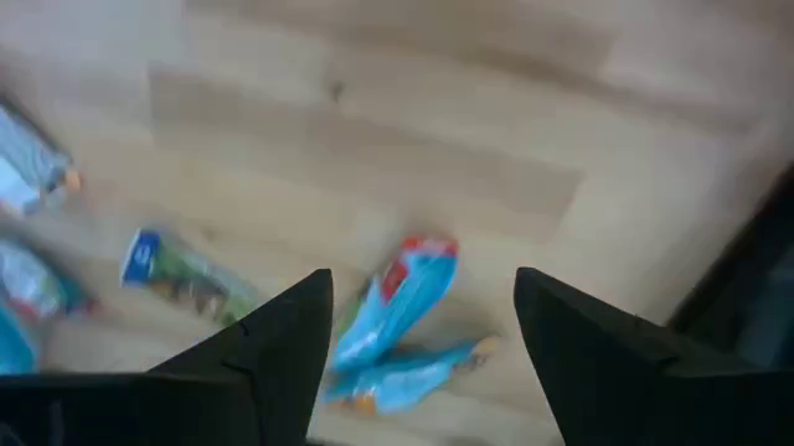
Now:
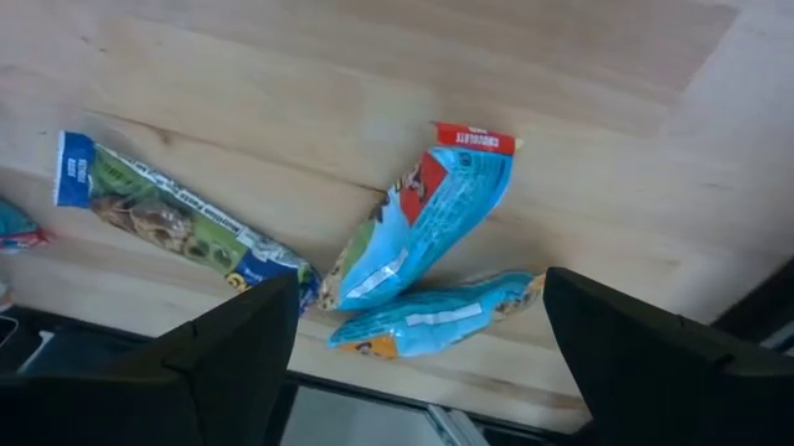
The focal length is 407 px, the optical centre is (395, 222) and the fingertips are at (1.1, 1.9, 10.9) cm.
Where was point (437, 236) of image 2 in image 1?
[404, 313]
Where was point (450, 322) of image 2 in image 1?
[417, 379]
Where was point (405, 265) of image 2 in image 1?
[382, 335]
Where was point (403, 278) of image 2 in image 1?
[381, 345]
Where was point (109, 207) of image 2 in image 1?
[163, 284]
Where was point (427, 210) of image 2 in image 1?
[397, 294]
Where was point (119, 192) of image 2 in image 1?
[172, 273]
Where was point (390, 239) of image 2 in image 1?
[371, 315]
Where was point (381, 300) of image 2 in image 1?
[364, 363]
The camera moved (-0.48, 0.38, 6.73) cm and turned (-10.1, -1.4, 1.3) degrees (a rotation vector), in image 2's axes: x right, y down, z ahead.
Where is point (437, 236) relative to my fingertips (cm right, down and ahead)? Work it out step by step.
Same point in image 1: (404, 313)
Lens distortion: small
Corrected for the turn = (404, 313) rotated by (10.1, 1.4, -1.3) degrees = (415, 240)
Shift in x = 415 − 437 = -22 px
Pixels from centre = 415 − 395 = 20 px
Depth = (focal length × move right − pixels from centre × move ahead) / shift = (407 × (-0.48) − 20 × 6.73) / (-22) = (-195.36 − 134.6) / (-22) = -329.96 / (-22) = 15.0 cm
Right of the camera = (x − centre x) × depth / focal length = (437 − 395) × 15.0 / 407 = 1.5 cm
Down from the camera = (y − centre y) × depth / focal length = (236 − 222) × 15.0 / 407 = 0.5 cm
Offset = (right, down, depth) − fingertips = (1.5, 0.5, 15.0) − (1.1, 1.9, 10.9) = (0.4, -1.4, 4.1) cm
Would the fingertips close on that exact spot? no
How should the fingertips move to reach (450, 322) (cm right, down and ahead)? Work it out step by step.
Same point in image 1: (417, 379)
Lens distortion: small
Corrected for the turn = (417, 379) rotated by (10.1, 1.4, -1.3) degrees = (428, 301)
Shift in x = 428 − 450 = -22 px
Pixels from centre = 428 − 395 = 33 px
Depth = (focal length × move right − pixels from centre × move ahead) / shift = (407 × (-0.48) − 33 × 6.73) / (-22) = (-195.36 − 222.09) / (-22) = -417.45 / (-22) = 19.0 cm
Right of the camera = (x − centre x) × depth / focal length = (450 − 395) × 19.0 / 407 = 2.6 cm
Down from the camera = (y − centre y) × depth / focal length = (322 − 222) × 19.0 / 407 = 4.7 cm
Offset = (right, down, depth) − fingertips = (2.6, 4.7, 19.0) − (1.1, 1.9, 10.9) = (1.5, 2.8, 8.1) cm
Would the fingertips close on that exact spot? no
